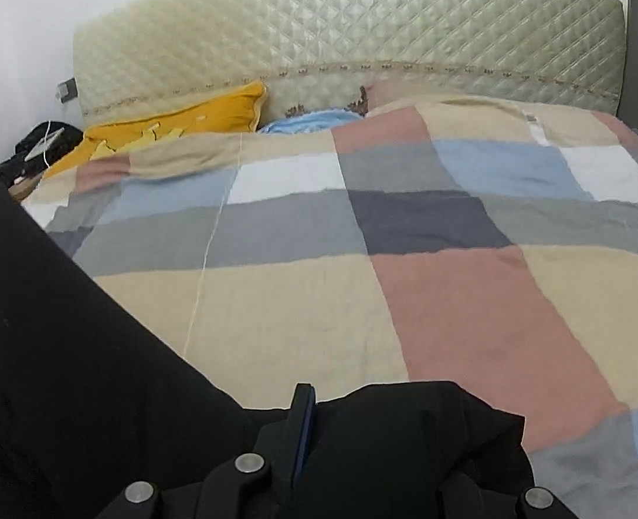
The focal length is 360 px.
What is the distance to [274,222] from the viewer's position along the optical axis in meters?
0.485

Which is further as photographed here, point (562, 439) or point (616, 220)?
point (616, 220)

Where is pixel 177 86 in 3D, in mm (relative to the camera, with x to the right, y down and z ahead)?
(-431, -535, 948)

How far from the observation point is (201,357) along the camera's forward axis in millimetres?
310

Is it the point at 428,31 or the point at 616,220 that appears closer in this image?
the point at 616,220

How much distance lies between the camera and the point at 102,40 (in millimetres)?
869

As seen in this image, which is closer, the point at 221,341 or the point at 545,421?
the point at 545,421

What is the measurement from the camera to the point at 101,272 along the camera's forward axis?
44.4 cm

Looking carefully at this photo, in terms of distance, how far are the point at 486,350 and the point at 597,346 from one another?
0.125 m

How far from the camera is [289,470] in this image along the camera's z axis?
7.7 cm

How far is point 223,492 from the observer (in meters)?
0.066

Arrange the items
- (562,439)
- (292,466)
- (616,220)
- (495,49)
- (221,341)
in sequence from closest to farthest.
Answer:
(292,466)
(562,439)
(221,341)
(616,220)
(495,49)

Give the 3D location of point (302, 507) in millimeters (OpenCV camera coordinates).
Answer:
(-5, 55, 67)

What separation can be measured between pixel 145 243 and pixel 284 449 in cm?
47.7

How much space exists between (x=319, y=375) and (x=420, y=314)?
0.365 feet

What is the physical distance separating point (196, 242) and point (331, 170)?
25.9cm

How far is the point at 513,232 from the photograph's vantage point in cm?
42.2

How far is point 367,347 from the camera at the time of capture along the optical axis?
0.983 feet

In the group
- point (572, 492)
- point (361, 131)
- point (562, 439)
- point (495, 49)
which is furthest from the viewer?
point (495, 49)

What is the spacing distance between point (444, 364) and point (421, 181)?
34.5cm

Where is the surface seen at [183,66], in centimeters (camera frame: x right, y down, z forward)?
(-40.7, -58.5, 91.5)

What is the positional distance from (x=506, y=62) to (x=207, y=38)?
82.7 centimetres

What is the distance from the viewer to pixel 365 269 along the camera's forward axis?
384 millimetres
